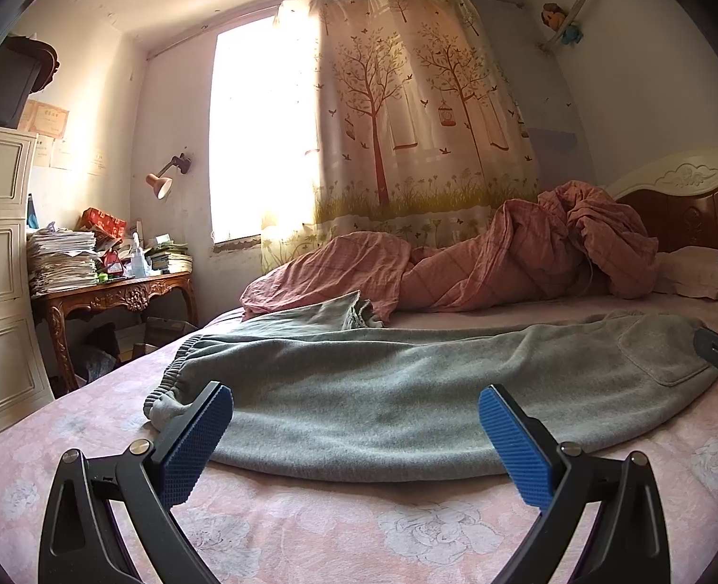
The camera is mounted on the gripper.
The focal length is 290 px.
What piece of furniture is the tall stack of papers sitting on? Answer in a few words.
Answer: On the carved desk.
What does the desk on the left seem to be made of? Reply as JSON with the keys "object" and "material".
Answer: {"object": "desk", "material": "wood"}
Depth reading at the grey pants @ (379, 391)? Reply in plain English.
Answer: Around 31.1 centimetres.
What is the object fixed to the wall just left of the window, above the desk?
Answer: It is a wall-mounted lamp.
